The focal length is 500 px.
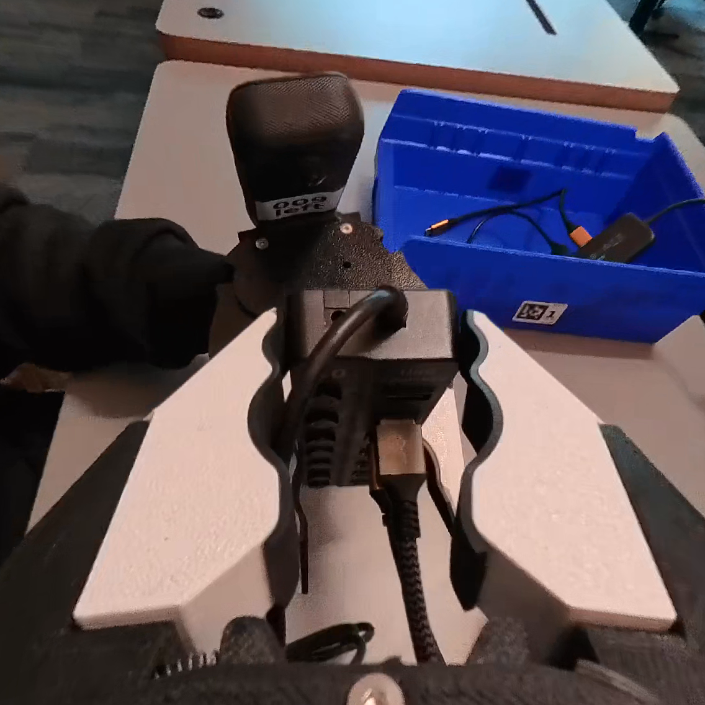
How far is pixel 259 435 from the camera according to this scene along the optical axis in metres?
0.093

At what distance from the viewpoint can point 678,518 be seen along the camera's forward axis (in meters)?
0.071

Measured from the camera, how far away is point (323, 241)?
0.777 ft

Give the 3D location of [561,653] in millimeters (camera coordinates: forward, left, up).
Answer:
(64, -28, -39)

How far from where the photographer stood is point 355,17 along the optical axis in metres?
0.743

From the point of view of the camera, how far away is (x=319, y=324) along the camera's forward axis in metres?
0.126

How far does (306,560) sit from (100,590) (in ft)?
0.892

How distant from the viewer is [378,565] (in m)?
0.327

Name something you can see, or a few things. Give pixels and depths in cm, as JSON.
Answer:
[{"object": "blue bin", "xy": [553, 285], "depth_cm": 39.9}, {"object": "small black hub", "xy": [617, 237], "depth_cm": 43.1}]

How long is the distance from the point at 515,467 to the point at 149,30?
262.7 centimetres

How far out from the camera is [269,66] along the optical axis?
2.211ft

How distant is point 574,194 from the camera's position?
0.553 meters

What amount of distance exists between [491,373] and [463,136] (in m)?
0.473

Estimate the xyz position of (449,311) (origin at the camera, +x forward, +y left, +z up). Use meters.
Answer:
(0.130, -0.026, 0.011)
